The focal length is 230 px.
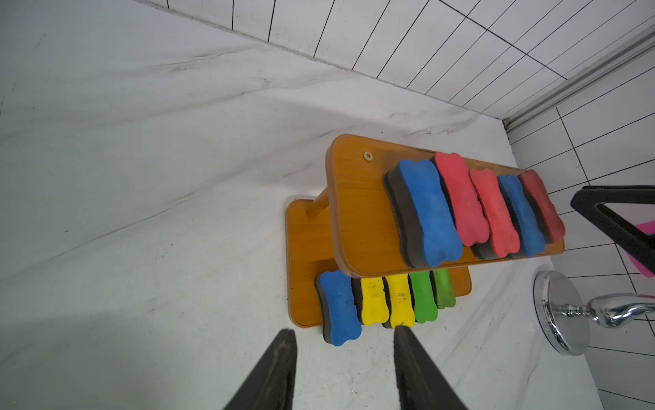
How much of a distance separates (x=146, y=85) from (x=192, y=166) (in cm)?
10.1

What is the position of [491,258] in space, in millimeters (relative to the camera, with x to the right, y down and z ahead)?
(124, 40, 188)

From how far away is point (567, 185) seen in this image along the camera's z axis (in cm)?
56.7

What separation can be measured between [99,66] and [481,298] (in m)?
0.585

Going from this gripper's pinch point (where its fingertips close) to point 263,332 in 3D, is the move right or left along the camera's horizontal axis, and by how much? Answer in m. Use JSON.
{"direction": "left", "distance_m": 0.077}

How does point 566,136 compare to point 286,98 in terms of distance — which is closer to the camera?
point 286,98

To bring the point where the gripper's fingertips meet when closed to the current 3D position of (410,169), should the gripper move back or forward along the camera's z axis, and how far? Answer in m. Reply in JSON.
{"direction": "forward", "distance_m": 0.066}

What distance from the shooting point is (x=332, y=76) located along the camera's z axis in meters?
0.390

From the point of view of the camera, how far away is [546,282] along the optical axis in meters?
0.459

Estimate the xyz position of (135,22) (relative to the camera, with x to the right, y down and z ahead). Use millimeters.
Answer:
(-241, -203, 271)

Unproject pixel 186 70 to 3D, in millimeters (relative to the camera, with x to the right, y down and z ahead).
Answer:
(-187, -155, 281)

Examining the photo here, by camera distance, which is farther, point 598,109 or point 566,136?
point 566,136

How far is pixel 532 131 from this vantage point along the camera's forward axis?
632mm

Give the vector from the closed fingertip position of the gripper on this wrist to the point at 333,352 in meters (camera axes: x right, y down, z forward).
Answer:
(-0.006, 0.103, 0.163)

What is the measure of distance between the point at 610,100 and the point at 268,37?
71.8 cm

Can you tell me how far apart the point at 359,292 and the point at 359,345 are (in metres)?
0.063

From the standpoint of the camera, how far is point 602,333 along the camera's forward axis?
1.645ft

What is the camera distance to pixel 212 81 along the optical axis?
0.957ft

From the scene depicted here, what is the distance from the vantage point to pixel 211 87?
0.946 feet

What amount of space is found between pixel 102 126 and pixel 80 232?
9.9 centimetres

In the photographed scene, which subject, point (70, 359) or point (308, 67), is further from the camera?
point (308, 67)

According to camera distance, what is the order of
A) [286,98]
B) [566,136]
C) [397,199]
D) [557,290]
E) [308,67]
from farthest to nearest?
[566,136] → [557,290] → [308,67] → [286,98] → [397,199]

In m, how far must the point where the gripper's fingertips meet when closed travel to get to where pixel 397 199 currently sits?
0.096

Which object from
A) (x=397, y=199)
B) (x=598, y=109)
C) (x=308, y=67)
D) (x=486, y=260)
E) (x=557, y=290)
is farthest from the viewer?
(x=598, y=109)

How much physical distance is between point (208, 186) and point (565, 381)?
2.195 feet

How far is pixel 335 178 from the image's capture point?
15.5 cm

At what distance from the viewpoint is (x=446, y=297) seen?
1.024 feet
